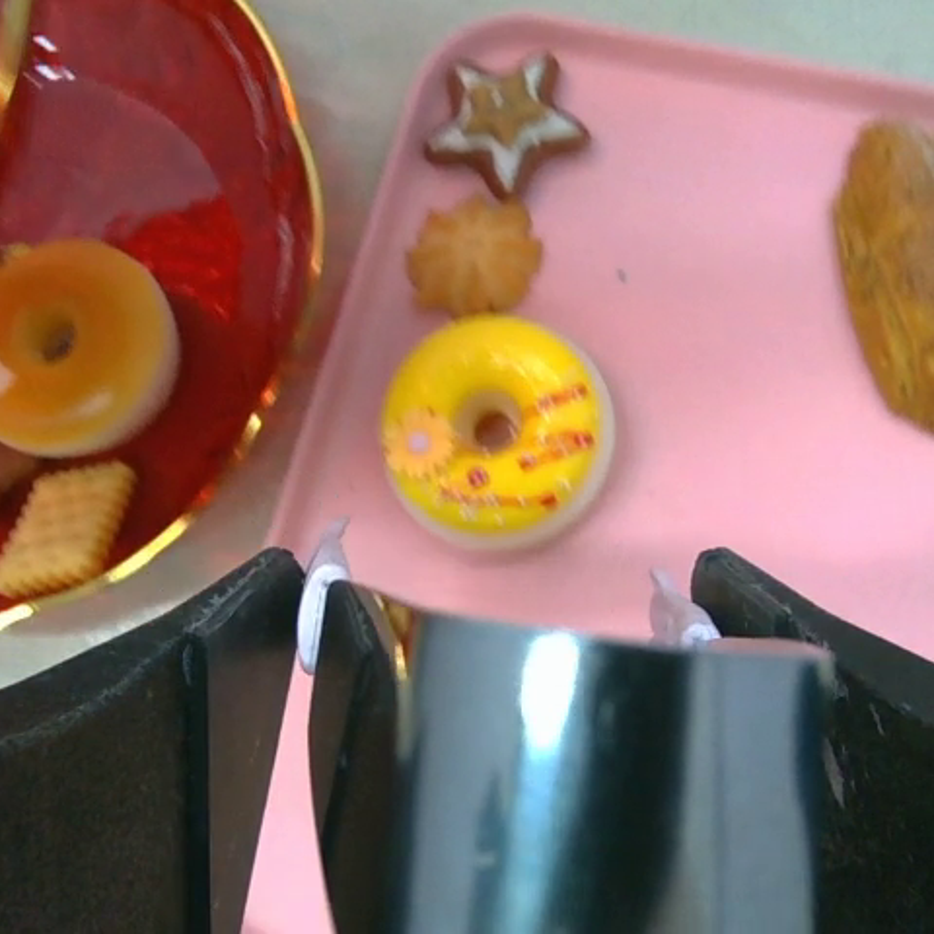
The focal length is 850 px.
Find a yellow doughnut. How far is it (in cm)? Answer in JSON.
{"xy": [499, 419], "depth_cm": 24.2}
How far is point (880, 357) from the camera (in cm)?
24.6
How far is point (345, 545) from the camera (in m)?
0.264
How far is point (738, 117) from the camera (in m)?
0.271
